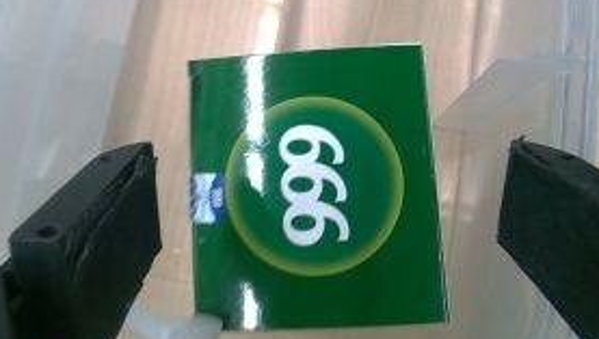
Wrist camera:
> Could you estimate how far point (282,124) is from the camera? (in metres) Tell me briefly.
Close to 0.143 meters.
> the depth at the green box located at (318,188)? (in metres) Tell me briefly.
0.140 meters.
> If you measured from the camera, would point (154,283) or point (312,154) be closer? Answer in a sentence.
Point (312,154) is closer.
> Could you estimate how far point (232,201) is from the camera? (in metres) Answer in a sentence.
I'd say 0.142 meters.
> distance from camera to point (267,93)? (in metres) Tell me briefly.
Somewhere near 0.144 meters.
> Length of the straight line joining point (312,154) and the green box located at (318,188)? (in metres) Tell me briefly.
Looks like 0.010 meters.
